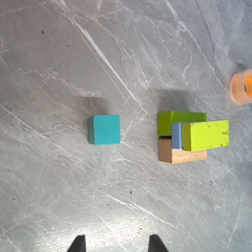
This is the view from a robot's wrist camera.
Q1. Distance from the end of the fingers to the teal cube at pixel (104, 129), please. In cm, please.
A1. 11.5 centimeters

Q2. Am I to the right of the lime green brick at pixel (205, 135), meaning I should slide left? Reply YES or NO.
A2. NO

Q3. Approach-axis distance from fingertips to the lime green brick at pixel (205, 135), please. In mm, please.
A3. 122 millimeters

